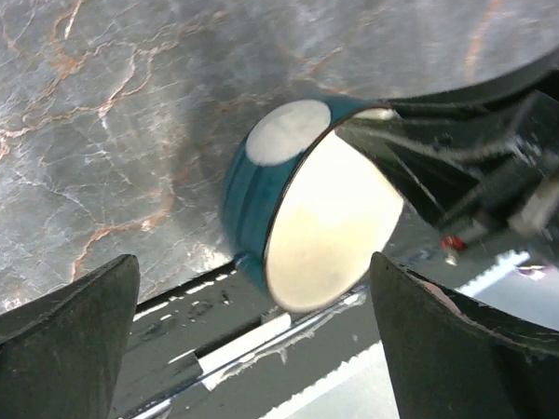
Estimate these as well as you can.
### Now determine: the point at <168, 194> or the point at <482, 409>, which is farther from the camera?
point at <168, 194>

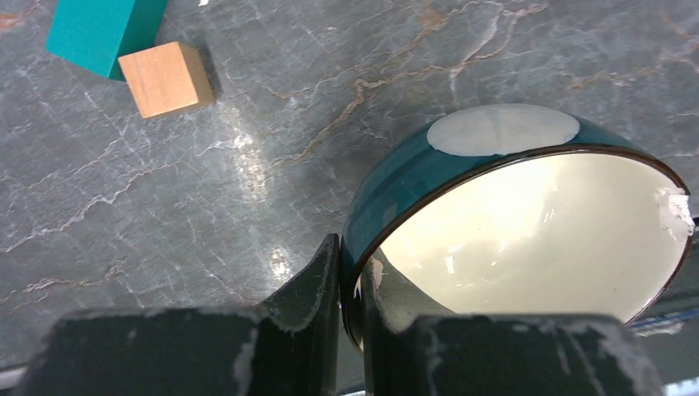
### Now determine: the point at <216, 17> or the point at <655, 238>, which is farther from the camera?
point at <216, 17>

